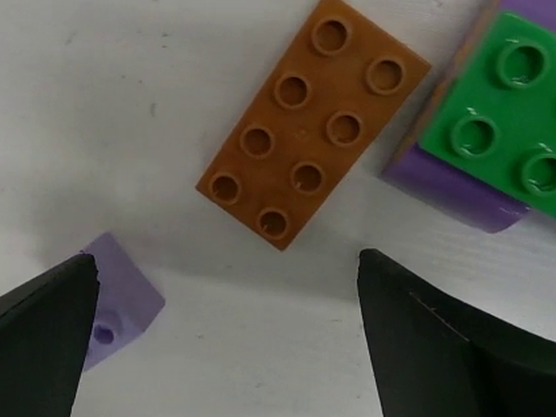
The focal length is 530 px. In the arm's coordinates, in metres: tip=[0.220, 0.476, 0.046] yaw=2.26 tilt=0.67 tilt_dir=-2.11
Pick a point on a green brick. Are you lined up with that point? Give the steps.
Green brick: at (542, 118)
Spot straight below the gripper: (239, 247)
Error right in the image ≈ 0.072 m
Error up in the image ≈ 0.044 m
Image right, in the arm's axes = (cos(yaw), sin(yaw)) = (cos(2.26), sin(2.26)) = (-0.636, 0.772)
Image up, in the arm's axes = (-sin(yaw), cos(yaw)) = (-0.772, -0.636)
Move = error right × image right + error up × image up = 0.072 × (-0.636, 0.772) + 0.044 × (-0.772, -0.636) = (-0.080, 0.028) m
Goal = tip + move = (0.220, 0.476) + (-0.080, 0.028) = (0.140, 0.504) m
Length of the move = √((-0.080)² + 0.028²) = 0.085 m
Lined up (within 0.02 m)? 0.085 ≥ 0.02, so no
